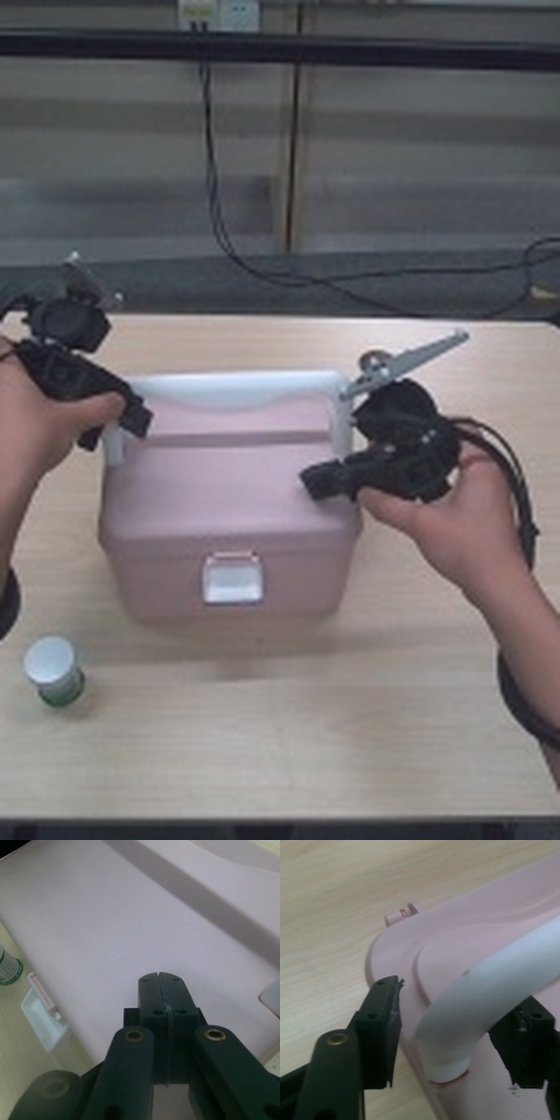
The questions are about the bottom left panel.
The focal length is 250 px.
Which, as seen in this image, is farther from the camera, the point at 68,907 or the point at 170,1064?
the point at 68,907

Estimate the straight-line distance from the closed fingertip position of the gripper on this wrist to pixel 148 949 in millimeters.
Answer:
21

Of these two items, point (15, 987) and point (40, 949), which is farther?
point (15, 987)

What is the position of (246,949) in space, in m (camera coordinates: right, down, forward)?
(0.044, -0.013, 0.105)

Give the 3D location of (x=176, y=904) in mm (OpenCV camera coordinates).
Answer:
(19, -39, 131)

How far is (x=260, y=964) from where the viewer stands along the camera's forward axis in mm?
101

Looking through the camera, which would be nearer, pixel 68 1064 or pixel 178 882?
pixel 178 882

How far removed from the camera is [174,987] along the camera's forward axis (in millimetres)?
90

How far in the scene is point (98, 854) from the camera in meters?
0.170

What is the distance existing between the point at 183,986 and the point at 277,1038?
3.8cm

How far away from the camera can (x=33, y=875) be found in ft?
0.541

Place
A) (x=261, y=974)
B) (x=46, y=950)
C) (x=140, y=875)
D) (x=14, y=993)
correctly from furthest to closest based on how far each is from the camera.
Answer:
(x=14, y=993) > (x=140, y=875) > (x=46, y=950) > (x=261, y=974)

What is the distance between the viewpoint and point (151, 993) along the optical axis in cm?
8.6

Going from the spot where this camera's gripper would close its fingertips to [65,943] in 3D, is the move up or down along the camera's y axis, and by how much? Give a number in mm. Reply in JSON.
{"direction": "up", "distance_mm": 25}

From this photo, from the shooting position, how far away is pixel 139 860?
0.529 ft

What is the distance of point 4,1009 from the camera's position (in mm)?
305

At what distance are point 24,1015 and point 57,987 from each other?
0.701 ft

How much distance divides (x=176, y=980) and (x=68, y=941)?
0.064 m

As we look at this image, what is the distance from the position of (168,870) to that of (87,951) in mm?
74

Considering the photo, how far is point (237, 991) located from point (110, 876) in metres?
0.106

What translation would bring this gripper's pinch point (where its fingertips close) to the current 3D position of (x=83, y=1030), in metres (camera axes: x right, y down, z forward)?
(-0.029, 0.014, -0.013)

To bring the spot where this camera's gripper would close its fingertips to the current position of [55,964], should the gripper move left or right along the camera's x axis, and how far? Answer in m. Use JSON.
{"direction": "left", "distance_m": 0.047}

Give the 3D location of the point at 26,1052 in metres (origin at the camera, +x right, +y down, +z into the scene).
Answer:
(-0.126, 0.080, 0.277)

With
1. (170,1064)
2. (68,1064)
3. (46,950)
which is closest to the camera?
(170,1064)

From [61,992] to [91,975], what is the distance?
0.015 meters

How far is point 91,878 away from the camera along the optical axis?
6.20 inches

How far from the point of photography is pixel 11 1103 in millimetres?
255
